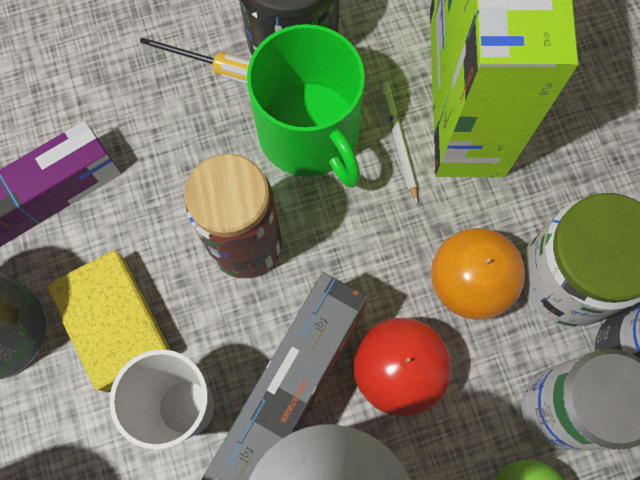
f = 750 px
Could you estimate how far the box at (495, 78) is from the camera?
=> The camera is 493 millimetres from the box at (495, 78).
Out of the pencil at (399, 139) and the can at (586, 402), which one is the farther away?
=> the pencil
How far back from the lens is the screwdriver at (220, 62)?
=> 679 millimetres or so.
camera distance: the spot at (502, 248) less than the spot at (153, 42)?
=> Yep.
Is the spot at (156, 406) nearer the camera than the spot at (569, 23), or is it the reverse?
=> It looks like the spot at (569, 23) is nearer.
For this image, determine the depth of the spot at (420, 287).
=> It's about 643 millimetres away.
